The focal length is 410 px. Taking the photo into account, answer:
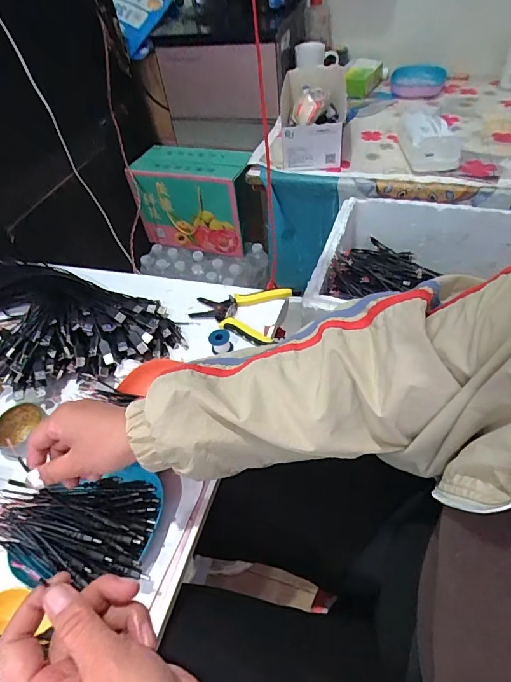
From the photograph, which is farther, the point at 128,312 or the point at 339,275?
the point at 339,275

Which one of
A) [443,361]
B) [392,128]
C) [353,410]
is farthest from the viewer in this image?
[392,128]

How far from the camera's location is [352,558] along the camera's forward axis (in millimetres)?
453

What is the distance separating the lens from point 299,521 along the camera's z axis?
0.47 meters

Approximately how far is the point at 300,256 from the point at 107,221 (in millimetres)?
483

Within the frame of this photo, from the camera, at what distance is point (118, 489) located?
44.0 centimetres

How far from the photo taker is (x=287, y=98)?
0.91 meters

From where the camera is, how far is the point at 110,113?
1018 mm

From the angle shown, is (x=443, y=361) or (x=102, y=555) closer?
(x=443, y=361)

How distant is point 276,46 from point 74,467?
93.1 centimetres

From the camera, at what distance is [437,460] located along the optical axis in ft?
1.13

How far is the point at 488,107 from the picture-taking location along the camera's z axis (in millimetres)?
1008

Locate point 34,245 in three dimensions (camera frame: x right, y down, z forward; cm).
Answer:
(-52.4, -22.7, 97.5)

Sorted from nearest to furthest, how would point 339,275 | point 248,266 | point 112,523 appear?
1. point 112,523
2. point 339,275
3. point 248,266

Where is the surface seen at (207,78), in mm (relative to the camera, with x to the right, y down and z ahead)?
(-121, -658, 1032)

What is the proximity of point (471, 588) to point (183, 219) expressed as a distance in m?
1.08

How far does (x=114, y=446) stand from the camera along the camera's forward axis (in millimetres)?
358

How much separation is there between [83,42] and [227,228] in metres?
0.51

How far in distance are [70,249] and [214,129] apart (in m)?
0.49

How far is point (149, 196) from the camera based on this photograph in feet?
3.71

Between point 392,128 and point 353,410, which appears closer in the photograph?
point 353,410

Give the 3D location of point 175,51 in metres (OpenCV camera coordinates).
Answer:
(-0.197, -0.714, 1.014)

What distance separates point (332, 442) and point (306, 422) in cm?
2.8
